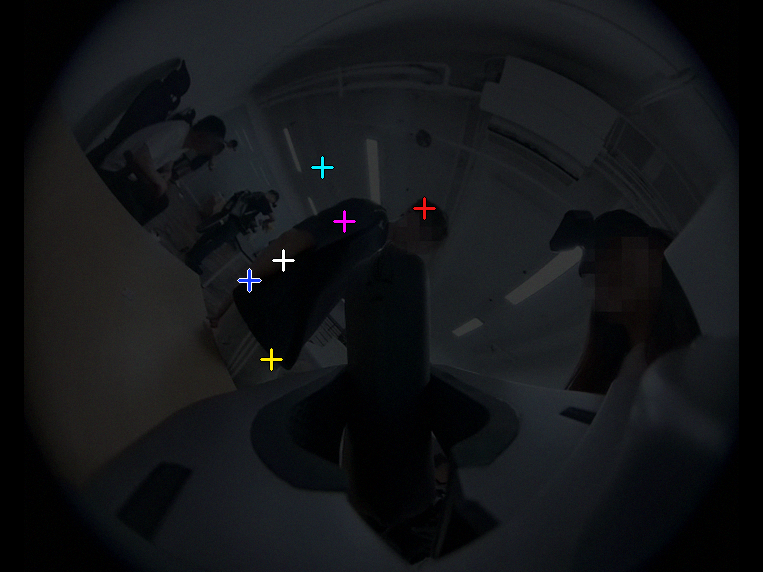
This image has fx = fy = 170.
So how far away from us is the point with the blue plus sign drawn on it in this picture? approximately 41.3 centimetres
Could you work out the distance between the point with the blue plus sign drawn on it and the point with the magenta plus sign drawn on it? approximately 33.4 centimetres
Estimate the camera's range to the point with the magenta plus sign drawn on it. approximately 48.9 centimetres
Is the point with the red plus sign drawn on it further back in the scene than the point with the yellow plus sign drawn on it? yes
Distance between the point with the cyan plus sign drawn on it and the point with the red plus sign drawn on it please approximately 452.4 centimetres
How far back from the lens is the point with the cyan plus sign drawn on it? approximately 380.8 centimetres
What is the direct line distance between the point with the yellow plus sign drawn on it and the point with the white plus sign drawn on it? approximately 31.4 centimetres
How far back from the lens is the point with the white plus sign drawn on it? approximately 45.5 centimetres
